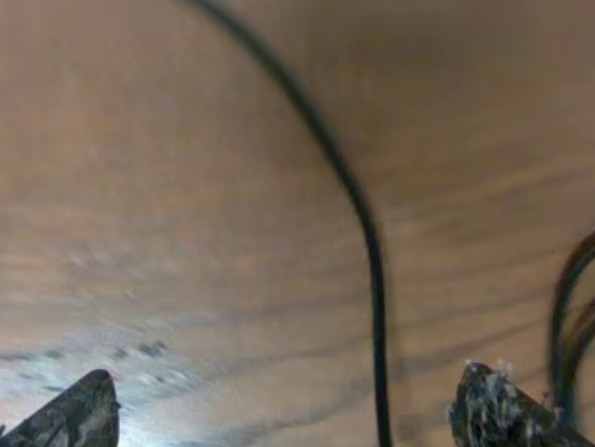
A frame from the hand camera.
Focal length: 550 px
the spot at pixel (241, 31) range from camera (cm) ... 22.8
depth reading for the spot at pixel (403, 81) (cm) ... 23.0
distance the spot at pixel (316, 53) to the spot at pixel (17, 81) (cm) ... 12.4
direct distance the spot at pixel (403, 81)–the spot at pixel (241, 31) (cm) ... 7.1
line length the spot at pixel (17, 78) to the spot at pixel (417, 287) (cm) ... 18.5
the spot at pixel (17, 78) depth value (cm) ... 22.1
